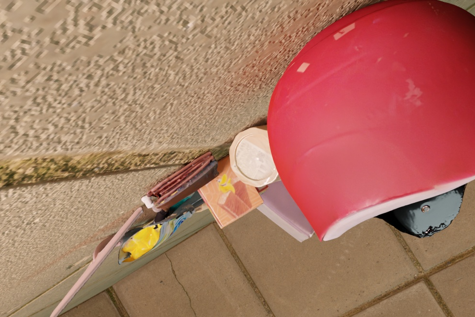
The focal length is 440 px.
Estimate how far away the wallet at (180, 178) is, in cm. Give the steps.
Opposite edges: (146, 206), (217, 161)
Real size across the view ≈ 11.8 cm
Size in the image = √((217 - 146)² + (206 - 161)²) = 84 px
Distance from the camera = focal length · real size / size in the image = 440 · 11.8 / 84 = 61.8 cm
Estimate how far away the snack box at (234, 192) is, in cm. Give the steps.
Opposite edges: (218, 161), (249, 212)
Real size across the view ≈ 9.9 cm
Size in the image = √((249 - 218)² + (212 - 161)²) = 60 px
Distance from the camera = focal length · real size / size in the image = 440 · 9.9 / 60 = 72.6 cm
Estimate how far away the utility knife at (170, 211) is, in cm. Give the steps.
Opposite edges: (151, 222), (192, 195)
Real size across the view ≈ 9.4 cm
Size in the image = √((192 - 151)² + (222 - 195)²) = 49 px
Distance from the camera = focal length · real size / size in the image = 440 · 9.4 / 49 = 84.4 cm
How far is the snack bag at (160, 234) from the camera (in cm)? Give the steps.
Opposite edges: (118, 258), (193, 207)
Real size across the view ≈ 15.8 cm
Size in the image = √((193 - 118)² + (258 - 207)²) = 91 px
Distance from the camera = focal length · real size / size in the image = 440 · 15.8 / 91 = 76.4 cm
